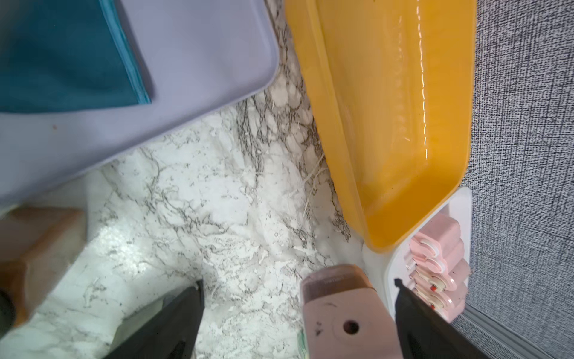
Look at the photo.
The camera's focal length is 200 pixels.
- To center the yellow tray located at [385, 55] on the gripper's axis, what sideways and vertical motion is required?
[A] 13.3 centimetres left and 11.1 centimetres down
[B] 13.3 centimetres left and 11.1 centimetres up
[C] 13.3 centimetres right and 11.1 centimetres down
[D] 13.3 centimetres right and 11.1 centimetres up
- D
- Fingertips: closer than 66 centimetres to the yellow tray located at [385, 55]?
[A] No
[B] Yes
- B
